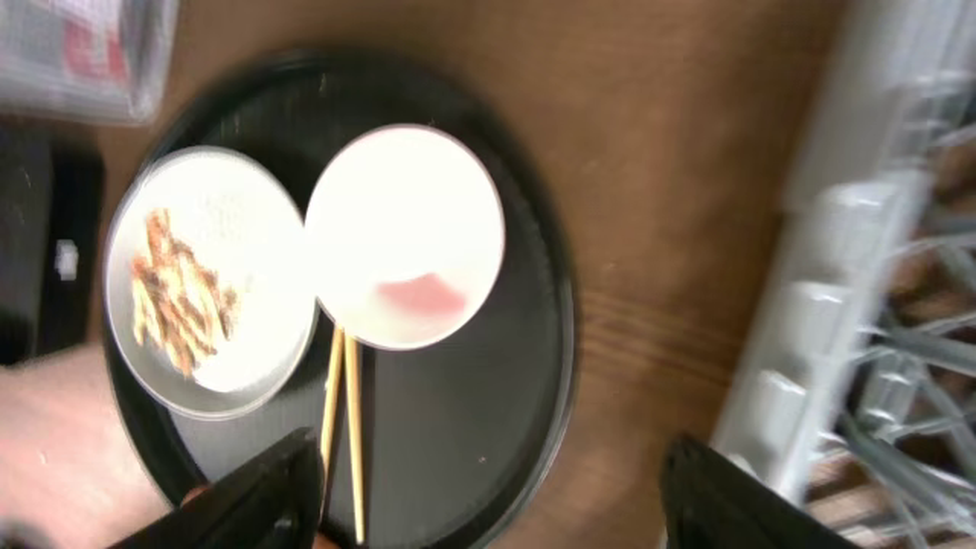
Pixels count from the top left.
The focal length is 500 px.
sideways move needed to align with the square grey plastic rack at pixel (x=848, y=414)?
Options: 18 centimetres to the left | 18 centimetres to the right
-> 18 centimetres to the right
Distance from the jaw tips to the square grey plastic rack at pixel (x=848, y=414) along the approach axis?
Options: 19 centimetres | 29 centimetres | 12 centimetres | 46 centimetres
-> 12 centimetres
